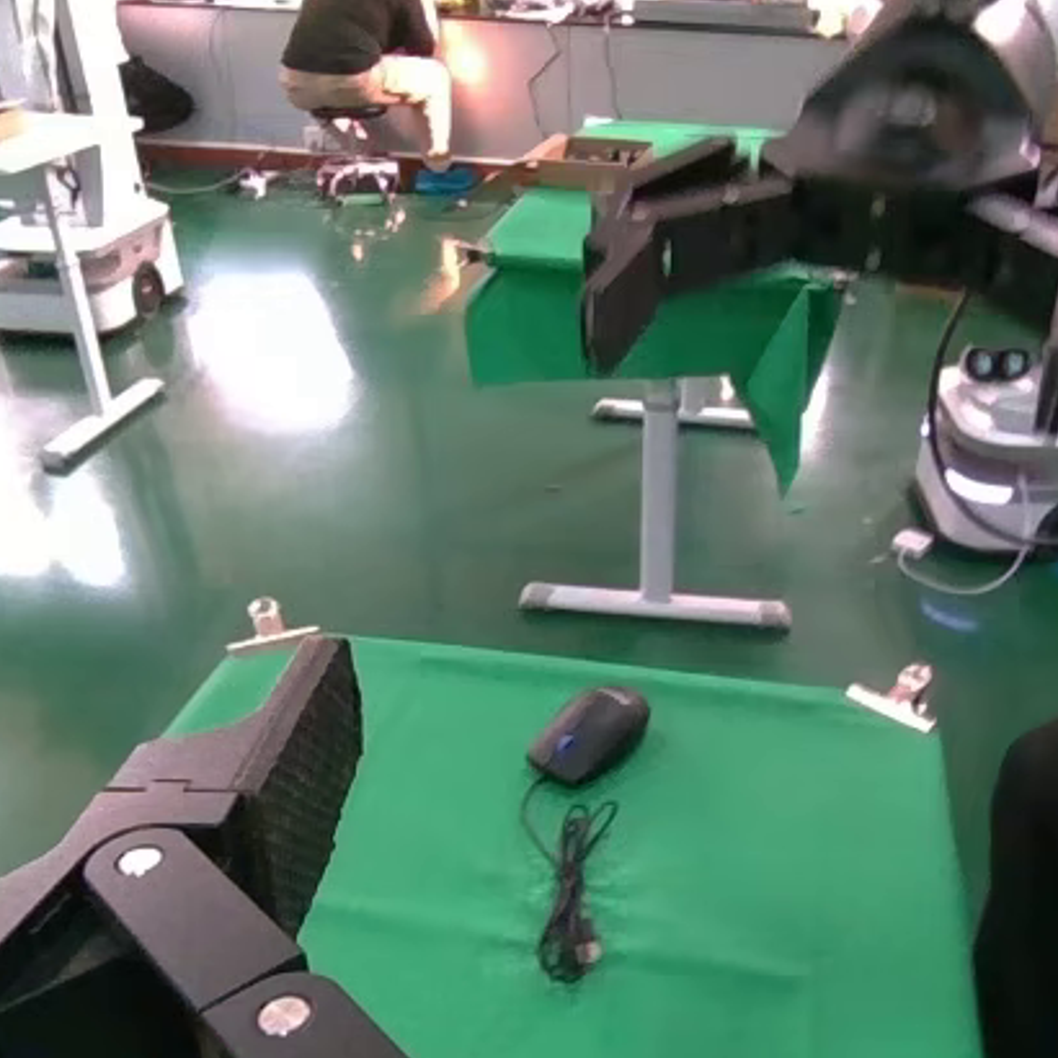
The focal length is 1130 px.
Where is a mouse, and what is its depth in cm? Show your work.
Location: (597, 726)
Edges: (550, 777), (635, 691)
Size in pixels = sqrt((635 - 550)**2 + (777 - 691)**2) = 121 px
Actual size ~ 8.8 cm
Depth = focal length * actual size / size in pixels = 1130 * 8.8 / 121 = 82.2 cm
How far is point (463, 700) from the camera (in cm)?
83.2
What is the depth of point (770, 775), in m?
0.779
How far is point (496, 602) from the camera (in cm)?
200.6
